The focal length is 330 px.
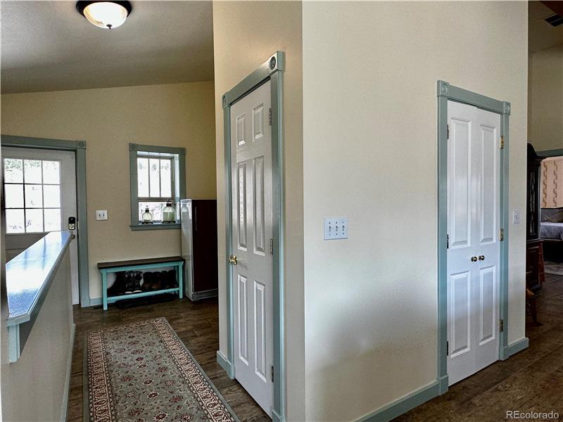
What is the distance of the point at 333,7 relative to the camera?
1.73 meters

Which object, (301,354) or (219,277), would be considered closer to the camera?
(301,354)

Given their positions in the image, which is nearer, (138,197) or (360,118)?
(360,118)

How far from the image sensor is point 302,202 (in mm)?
1662

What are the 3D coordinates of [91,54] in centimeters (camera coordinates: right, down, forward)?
(-183, -150, 319)

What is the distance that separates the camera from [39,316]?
1.41 m

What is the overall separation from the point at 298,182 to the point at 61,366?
6.40ft

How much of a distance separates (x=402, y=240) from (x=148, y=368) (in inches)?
85.6

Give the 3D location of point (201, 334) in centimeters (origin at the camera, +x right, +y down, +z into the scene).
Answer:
(-80, 124, 334)

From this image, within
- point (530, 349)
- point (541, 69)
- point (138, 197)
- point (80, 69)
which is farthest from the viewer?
point (541, 69)

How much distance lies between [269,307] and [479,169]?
186 cm

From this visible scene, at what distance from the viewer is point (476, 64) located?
2.46m

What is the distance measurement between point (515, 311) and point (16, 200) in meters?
5.28

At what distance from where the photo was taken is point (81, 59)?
10.7ft

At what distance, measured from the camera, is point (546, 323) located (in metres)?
3.51

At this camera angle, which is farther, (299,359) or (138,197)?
(138,197)

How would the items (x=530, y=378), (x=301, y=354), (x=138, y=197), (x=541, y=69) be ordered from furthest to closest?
1. (x=541, y=69)
2. (x=138, y=197)
3. (x=530, y=378)
4. (x=301, y=354)

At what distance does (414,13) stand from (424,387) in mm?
2382

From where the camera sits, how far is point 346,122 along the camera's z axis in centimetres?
179

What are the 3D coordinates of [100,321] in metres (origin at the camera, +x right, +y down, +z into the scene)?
(-2.03, 1.24, 3.72)

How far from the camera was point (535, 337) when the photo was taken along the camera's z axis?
124 inches

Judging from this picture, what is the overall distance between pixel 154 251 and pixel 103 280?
2.57ft

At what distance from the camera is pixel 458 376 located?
238 centimetres
